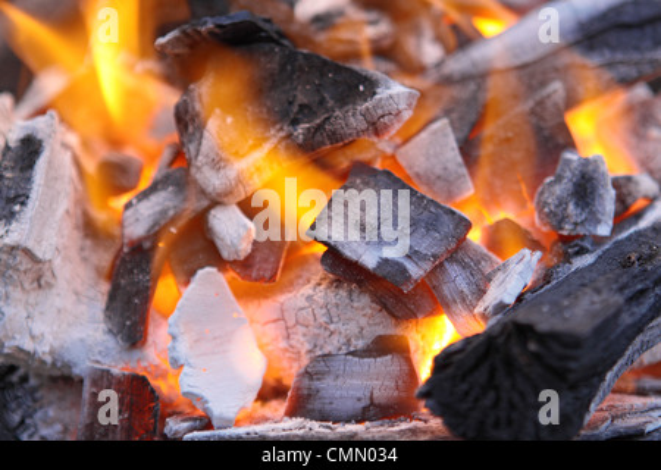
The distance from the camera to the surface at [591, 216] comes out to 200 mm.
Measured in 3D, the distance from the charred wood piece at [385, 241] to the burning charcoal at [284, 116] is 50 mm.
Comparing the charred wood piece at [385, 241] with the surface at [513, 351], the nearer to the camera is the surface at [513, 351].
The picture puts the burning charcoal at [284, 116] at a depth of 202 mm.
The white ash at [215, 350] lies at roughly 194 mm from the camera.
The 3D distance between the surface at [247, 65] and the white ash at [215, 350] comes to 90 mm.
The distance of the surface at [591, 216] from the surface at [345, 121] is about 80 mm.
